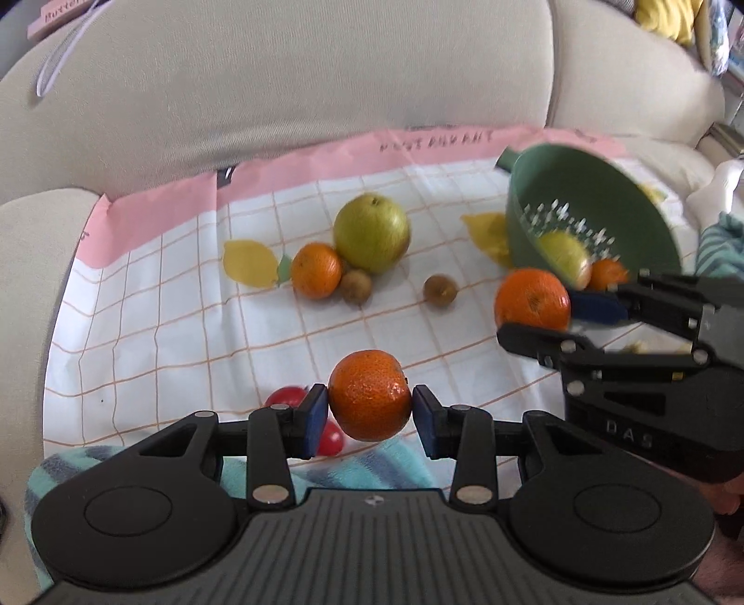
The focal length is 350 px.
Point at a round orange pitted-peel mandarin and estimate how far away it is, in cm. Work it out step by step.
Location: (316, 270)
Opposite edges: (302, 295), (331, 246)
Size in pixels = √((331 − 302)² + (295 − 246)²) = 57 px
Real size ≈ 4.4 cm
Distance = focal length × real size / size in pixels = 350 × 4.4 / 57 = 27.0 cm
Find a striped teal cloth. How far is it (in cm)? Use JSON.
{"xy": [391, 465], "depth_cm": 21.8}
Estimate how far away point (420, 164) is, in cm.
37.9
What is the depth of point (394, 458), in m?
0.22
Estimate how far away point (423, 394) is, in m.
0.13
